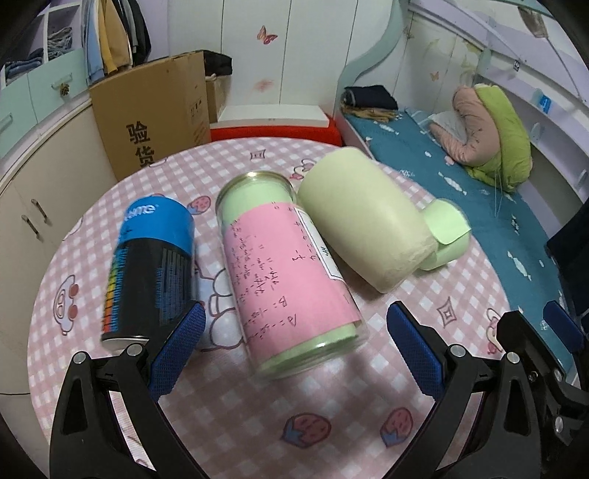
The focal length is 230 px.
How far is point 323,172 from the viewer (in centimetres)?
16.5

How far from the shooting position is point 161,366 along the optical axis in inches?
2.48

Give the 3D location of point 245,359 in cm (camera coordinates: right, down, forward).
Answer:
(-3.4, 8.3, 14.1)

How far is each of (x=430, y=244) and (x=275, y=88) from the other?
150.8 cm

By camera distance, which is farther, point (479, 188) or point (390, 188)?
point (479, 188)

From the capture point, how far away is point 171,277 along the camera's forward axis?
0.394 feet

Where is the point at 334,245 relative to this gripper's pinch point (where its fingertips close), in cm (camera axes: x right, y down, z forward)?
(3.1, -3.0, 4.6)

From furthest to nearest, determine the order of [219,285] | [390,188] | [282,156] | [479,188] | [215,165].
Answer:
1. [479,188]
2. [282,156]
3. [215,165]
4. [219,285]
5. [390,188]

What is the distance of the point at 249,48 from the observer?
1004mm

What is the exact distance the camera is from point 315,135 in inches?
45.86

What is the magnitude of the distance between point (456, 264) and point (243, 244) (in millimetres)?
223

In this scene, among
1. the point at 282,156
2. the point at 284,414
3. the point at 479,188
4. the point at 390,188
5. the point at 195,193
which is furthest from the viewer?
the point at 479,188

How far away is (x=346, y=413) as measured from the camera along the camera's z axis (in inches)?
4.68

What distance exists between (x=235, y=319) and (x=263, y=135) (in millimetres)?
1165

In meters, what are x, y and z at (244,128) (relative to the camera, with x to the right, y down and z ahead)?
(-0.274, -0.610, 1.116)

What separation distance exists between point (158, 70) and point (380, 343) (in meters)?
0.918

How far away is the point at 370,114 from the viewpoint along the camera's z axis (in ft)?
3.774

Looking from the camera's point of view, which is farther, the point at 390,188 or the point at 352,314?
the point at 390,188

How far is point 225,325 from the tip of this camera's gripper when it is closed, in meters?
0.064

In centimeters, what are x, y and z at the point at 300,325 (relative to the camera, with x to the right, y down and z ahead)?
(0.3, 3.8, 9.6)

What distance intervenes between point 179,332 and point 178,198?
19.8cm

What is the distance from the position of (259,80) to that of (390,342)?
5.065 ft

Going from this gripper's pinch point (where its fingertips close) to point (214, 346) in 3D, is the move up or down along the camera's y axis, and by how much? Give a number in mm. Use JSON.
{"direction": "down", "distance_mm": 42}

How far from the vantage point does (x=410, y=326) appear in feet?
0.274

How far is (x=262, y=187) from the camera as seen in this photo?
0.514ft

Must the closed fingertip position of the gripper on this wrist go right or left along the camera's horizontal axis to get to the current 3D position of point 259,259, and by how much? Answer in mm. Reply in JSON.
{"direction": "left", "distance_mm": 18}

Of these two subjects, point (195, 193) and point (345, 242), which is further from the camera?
point (195, 193)
